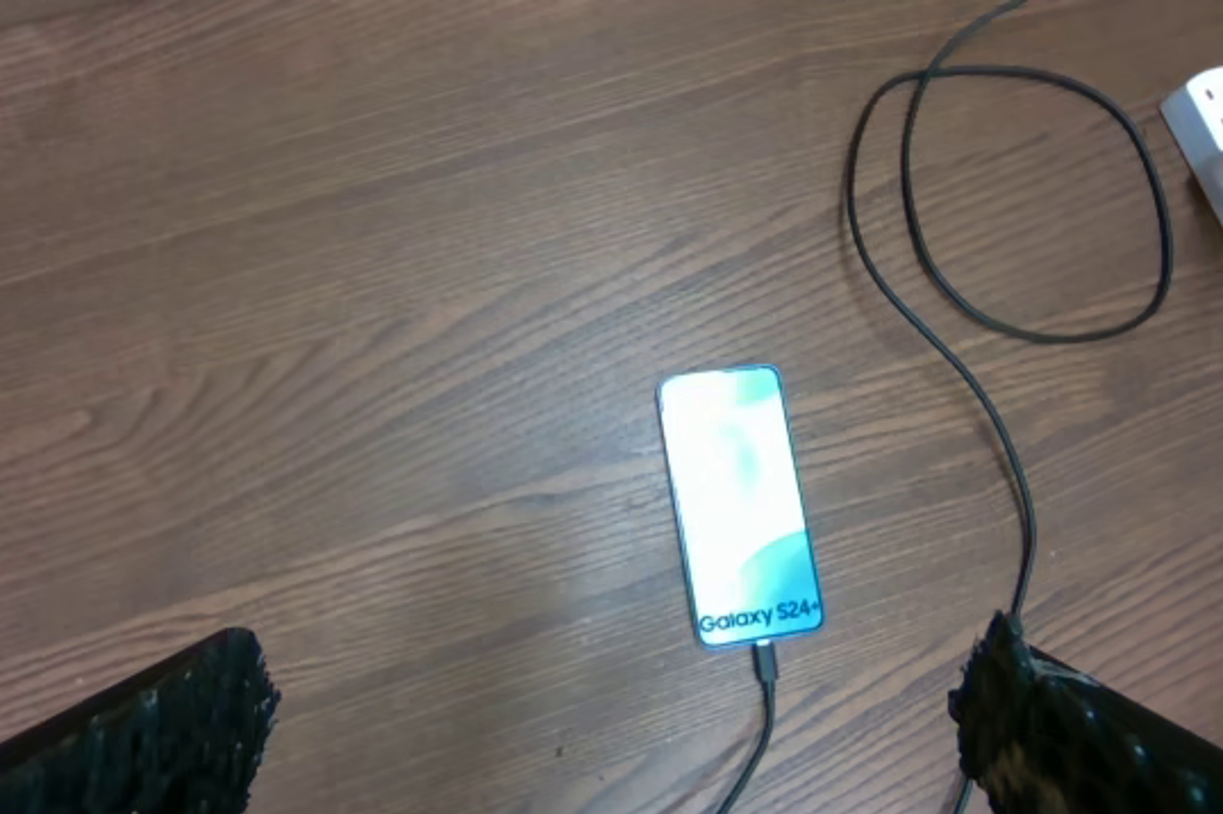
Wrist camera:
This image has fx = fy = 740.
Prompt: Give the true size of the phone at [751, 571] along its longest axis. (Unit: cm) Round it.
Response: 16 cm

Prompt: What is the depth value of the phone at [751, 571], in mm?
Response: 427 mm

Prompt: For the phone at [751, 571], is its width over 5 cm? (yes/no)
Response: Yes

